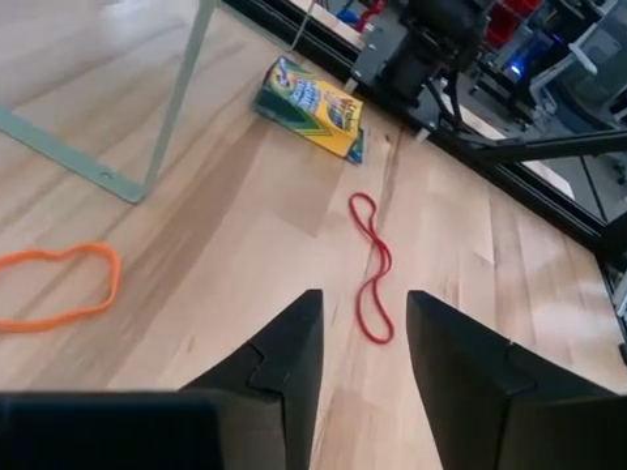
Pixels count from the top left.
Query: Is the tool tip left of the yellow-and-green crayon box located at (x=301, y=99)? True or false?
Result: False.
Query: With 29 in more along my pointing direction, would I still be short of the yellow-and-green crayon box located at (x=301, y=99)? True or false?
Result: False.
